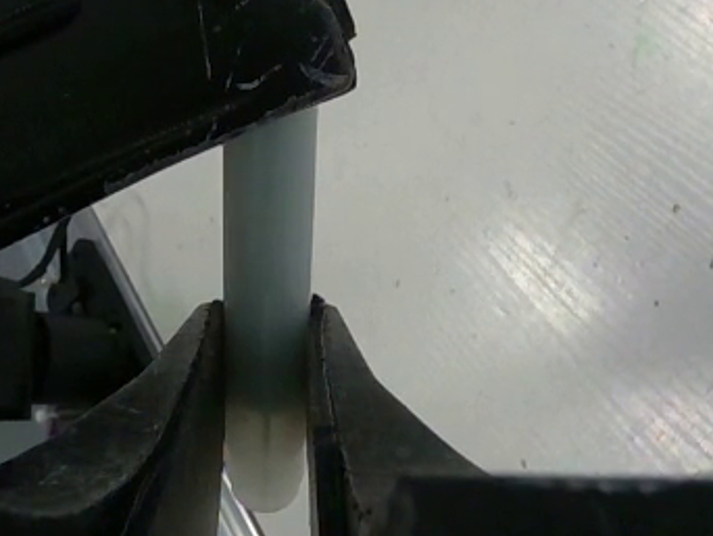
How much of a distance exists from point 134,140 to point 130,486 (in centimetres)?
5.1

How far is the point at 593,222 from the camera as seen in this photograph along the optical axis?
359 mm

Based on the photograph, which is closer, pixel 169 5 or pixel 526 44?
pixel 169 5

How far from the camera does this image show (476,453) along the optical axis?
1.267 feet

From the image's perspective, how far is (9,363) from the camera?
0.478 metres

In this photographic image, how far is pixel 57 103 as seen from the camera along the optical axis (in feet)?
0.338

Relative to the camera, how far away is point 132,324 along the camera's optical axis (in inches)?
22.29

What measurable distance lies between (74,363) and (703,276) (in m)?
0.381

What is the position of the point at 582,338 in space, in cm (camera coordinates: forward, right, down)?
(35.7, 9.5, 3.0)

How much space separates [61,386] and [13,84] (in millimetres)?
459

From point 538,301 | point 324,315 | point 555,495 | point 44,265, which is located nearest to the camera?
point 555,495

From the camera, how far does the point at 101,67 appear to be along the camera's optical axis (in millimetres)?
102

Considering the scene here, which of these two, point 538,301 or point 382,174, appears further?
point 382,174

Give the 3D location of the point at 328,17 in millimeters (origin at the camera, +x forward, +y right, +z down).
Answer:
(106, -4, -33)

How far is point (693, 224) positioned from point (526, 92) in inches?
3.94

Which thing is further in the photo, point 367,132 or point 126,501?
point 367,132

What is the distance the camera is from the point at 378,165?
0.442 metres

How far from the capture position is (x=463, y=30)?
0.412m

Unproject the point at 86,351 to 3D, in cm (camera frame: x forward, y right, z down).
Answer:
(53.6, -17.9, 5.5)

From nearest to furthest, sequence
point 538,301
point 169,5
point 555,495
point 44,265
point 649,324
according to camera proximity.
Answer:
point 555,495 → point 169,5 → point 649,324 → point 538,301 → point 44,265

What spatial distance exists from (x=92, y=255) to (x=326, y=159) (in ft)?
0.770

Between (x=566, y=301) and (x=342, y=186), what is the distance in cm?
14.8

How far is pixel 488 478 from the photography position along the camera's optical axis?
0.115 feet
